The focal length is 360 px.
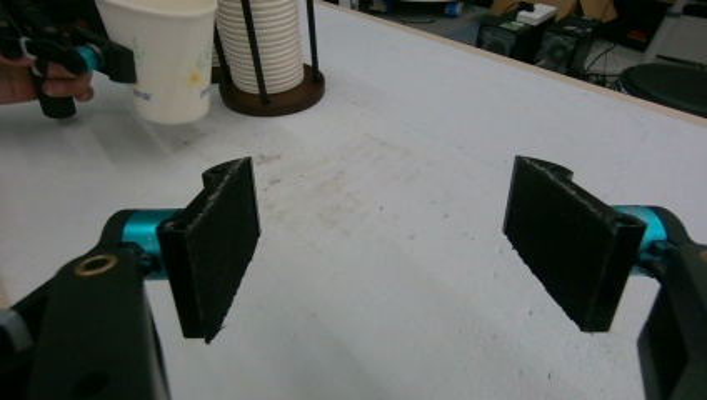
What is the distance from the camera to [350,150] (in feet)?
0.998

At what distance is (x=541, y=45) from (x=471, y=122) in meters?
1.518

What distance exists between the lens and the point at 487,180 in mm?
277

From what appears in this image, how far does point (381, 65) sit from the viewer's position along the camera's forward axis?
1.427 feet

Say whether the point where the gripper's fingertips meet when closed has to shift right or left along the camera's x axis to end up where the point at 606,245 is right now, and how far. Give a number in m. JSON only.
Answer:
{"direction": "right", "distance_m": 0.042}

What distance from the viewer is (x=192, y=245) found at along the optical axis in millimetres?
72

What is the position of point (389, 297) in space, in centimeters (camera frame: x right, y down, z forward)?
(2.0, 5.4, 20.1)

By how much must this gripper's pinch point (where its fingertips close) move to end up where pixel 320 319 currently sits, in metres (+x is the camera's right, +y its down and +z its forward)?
(-0.026, 0.057, 0.079)

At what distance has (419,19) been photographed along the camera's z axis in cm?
264.6

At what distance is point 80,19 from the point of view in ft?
0.880

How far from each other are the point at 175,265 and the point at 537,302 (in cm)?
19.4

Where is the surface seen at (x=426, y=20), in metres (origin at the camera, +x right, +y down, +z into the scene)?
(0.532, -1.301, 2.626)

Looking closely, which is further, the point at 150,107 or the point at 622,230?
the point at 150,107

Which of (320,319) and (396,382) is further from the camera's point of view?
(320,319)

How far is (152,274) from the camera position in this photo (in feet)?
0.254

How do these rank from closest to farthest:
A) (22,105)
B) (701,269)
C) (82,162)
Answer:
(701,269), (82,162), (22,105)

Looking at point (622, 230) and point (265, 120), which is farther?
point (265, 120)

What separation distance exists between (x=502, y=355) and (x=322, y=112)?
0.258 m

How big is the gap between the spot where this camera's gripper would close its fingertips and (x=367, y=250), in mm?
116

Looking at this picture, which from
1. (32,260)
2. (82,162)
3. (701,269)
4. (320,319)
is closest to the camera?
(701,269)

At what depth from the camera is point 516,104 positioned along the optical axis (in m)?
0.369

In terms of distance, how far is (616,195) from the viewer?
10.50 inches

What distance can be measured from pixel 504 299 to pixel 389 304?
65 mm

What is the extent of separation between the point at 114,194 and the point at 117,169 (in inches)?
1.24

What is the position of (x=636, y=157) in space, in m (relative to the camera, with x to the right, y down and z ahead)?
(0.239, -0.035, 0.304)

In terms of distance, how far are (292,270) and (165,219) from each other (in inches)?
5.53

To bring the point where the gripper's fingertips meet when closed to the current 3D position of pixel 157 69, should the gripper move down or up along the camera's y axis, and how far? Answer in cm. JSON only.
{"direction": "up", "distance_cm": 9.2}
